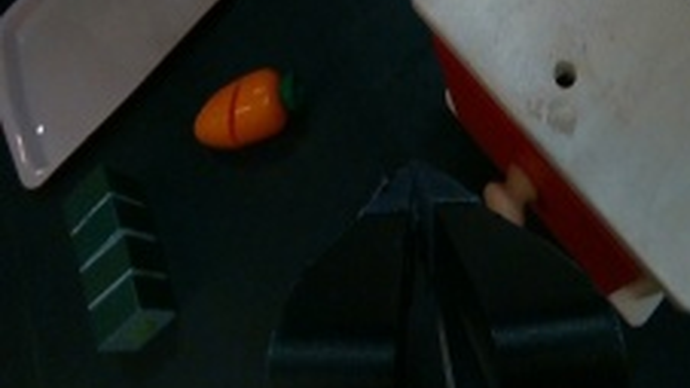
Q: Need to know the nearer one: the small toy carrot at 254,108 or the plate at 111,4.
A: The small toy carrot, it seems.
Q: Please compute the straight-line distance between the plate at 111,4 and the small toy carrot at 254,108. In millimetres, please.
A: Around 193 mm, point to point.
